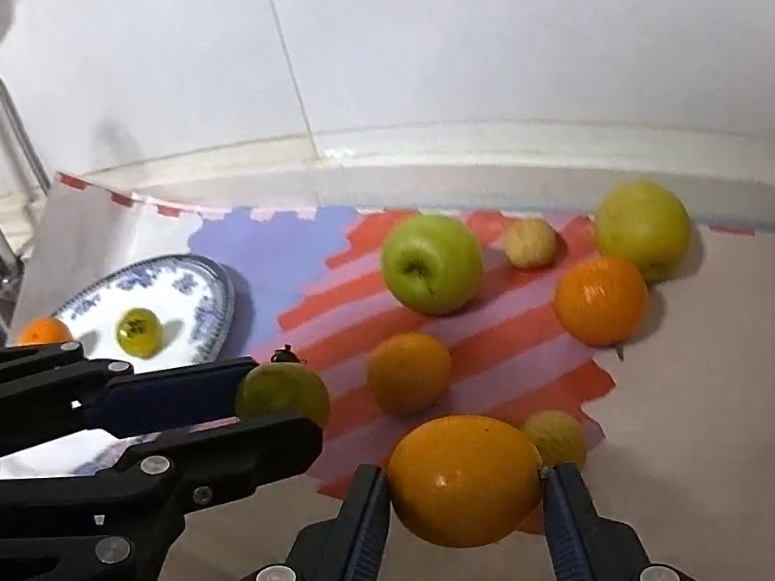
1. If a waterline drawn on the image rose steadily from its bottom edge, which of the green apple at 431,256 or the orange fruit at 465,474 would it reach last?
The green apple.
2. If the orange fruit at 465,474 and the green apple were lined up directly in front of the lens without changing how far each is from it, which would stay fully visible, the green apple or the orange fruit at 465,474?
The orange fruit.
3. To slide the blue-and-white plate at 186,291 to the nearest side edge of the photo, which way should it move, left or right?
Left.
4. If the green apple and the orange fruit at 465,474 were lined up directly in front of the lens without changing how far each is from it, which would stay fully visible, the green apple or the orange fruit at 465,474?
The orange fruit.
